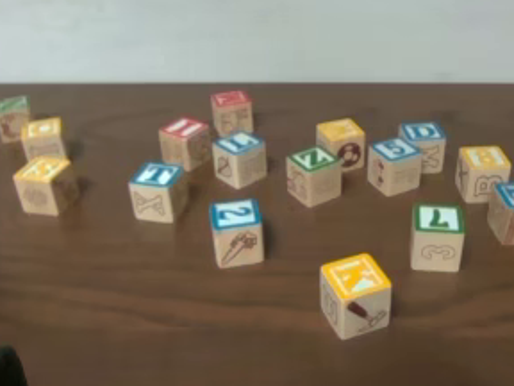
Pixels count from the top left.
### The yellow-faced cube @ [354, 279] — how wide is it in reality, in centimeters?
About 3.8 centimeters

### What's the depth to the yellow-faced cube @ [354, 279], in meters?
About 0.309 meters

